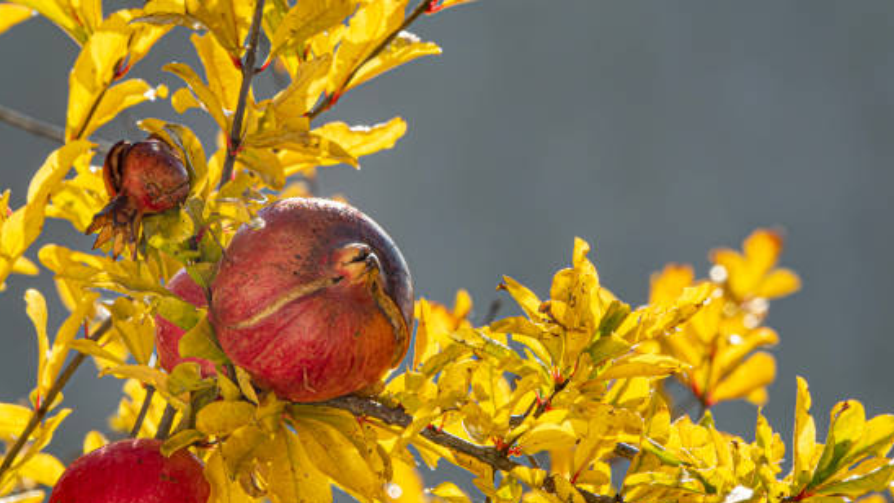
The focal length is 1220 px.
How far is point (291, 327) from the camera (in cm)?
46.7
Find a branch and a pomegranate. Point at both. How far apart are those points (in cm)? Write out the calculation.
Branch: pixel (508, 464), depth ≈ 50.2 cm
Pomegranate: pixel (314, 301), depth ≈ 46.6 cm
Offset across the image ≈ 10.0 cm
Depth offset = 50.2 − 46.6 = 3.6 cm
Straight-line distance = √(offset across the image² + depth offset²) = √(10.0² + 3.6²) = 10.6 cm
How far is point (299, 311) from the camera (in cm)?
46.6
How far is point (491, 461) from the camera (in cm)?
50.3
